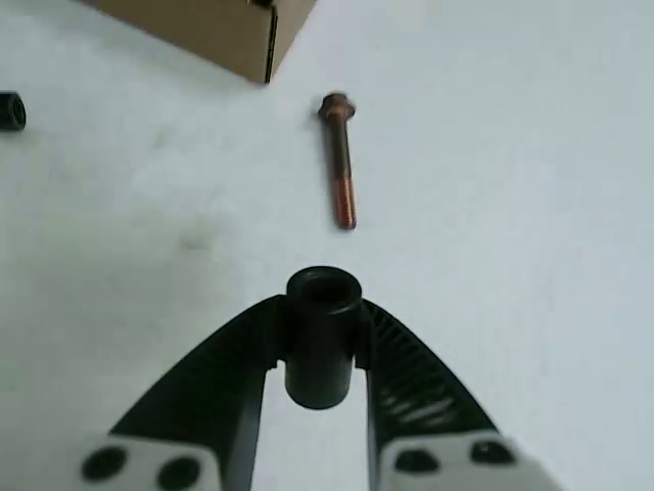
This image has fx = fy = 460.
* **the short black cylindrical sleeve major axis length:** 43mm
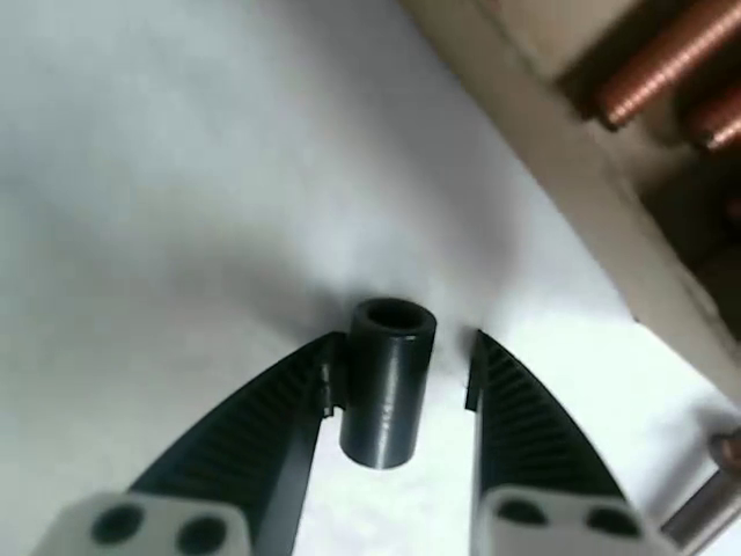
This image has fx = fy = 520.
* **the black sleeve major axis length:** 43mm
